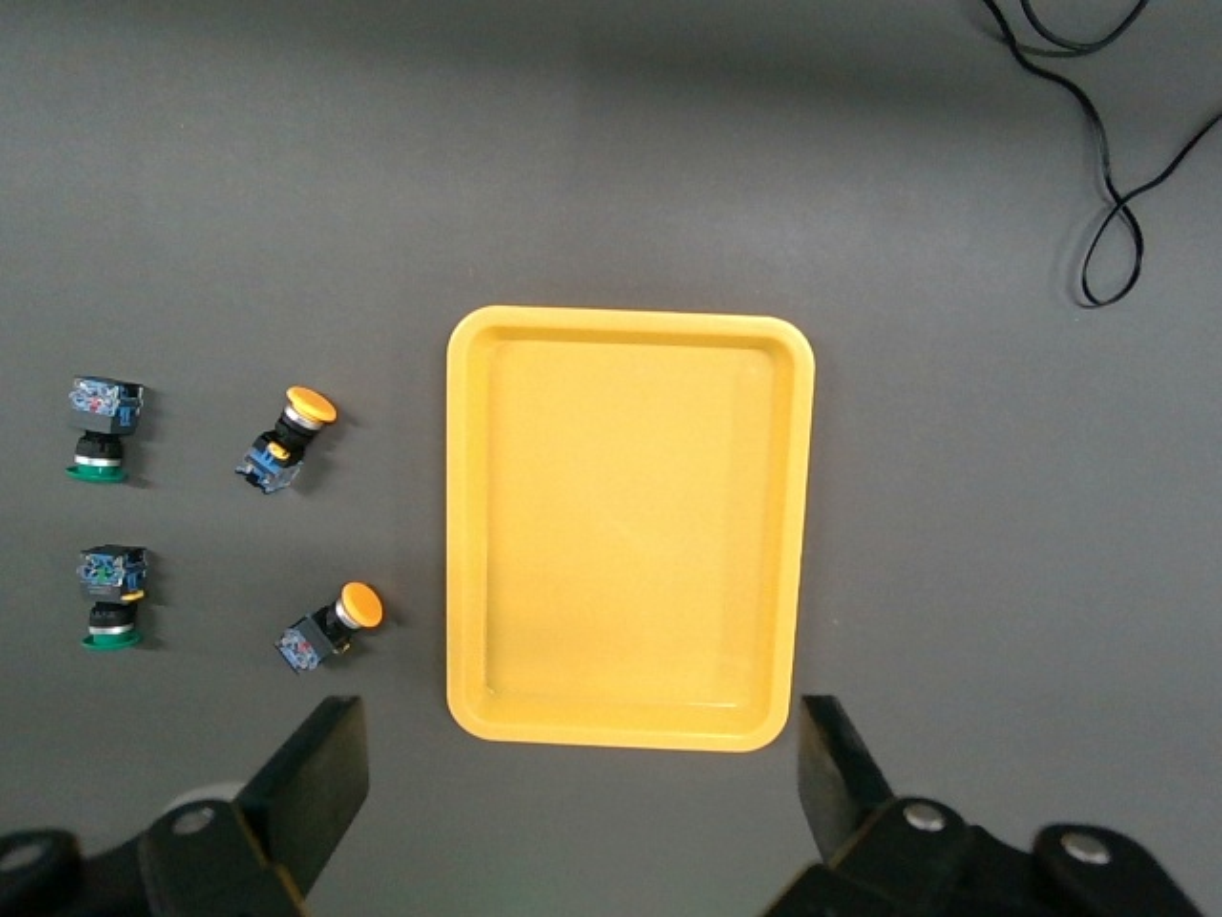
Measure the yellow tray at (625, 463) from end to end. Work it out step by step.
True size ≈ 33.1 cm
Opposite edges: (615, 744), (634, 312)
Size in pixels = √((634 − 615)² + (744 − 312)²) = 432 px
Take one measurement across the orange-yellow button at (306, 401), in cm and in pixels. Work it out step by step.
True size ≈ 4.0 cm
Opposite edges: (287, 390), (334, 419)
Size in pixels = √((334 − 287)² + (419 − 390)²) = 55 px
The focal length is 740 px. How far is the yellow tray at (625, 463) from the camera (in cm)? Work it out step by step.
Distance from the camera = focal length × true size ÷ size in pixels = 740 × 33.1 ÷ 432 = 56.7 cm
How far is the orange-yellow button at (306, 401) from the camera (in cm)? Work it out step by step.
Distance from the camera = focal length × true size ÷ size in pixels = 740 × 4.0 ÷ 55 = 53.8 cm
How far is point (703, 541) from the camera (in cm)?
57.2
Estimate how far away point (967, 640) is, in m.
0.580
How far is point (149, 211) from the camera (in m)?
0.551
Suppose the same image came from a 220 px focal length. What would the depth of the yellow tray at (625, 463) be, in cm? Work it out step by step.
Distance from the camera = focal length × true size ÷ size in pixels = 220 × 33.1 ÷ 432 = 16.9 cm
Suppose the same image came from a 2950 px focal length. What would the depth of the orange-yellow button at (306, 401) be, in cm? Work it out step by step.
Distance from the camera = focal length × true size ÷ size in pixels = 2950 × 4.0 ÷ 55 = 214.5 cm
